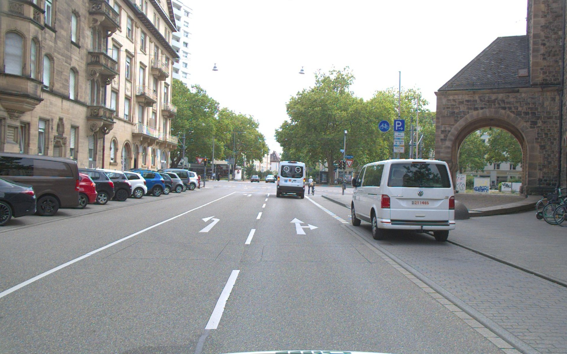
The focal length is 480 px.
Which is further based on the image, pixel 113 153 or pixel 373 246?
pixel 113 153

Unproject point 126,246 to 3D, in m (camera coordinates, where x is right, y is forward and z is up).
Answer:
(-3.45, 10.17, -1.46)

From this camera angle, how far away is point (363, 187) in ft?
46.6

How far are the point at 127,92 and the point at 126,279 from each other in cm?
3895

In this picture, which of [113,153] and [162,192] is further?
[113,153]

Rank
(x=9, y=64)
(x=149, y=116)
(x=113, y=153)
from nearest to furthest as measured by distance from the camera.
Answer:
(x=9, y=64) → (x=113, y=153) → (x=149, y=116)

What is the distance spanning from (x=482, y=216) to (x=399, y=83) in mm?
12984

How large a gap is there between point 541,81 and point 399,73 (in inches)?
325

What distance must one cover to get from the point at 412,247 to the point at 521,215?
35.5ft

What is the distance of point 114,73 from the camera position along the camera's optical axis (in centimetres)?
3636

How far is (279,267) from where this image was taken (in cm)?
809

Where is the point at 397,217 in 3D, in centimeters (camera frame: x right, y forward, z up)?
(259, 1134, -98)

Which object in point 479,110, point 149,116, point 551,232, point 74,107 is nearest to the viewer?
point 551,232

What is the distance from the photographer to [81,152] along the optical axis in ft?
109

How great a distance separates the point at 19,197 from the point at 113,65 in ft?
83.6

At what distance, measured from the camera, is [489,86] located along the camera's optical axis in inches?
1167

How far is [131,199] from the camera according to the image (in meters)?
26.9

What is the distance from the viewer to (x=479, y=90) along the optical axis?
29573 millimetres

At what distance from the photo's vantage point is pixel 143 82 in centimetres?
4845

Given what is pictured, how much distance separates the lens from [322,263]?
28.2 feet

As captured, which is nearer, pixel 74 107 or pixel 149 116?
pixel 74 107

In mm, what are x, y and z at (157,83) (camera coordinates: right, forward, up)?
(-14673, 53587, 9689)

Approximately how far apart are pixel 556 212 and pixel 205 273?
12928 mm
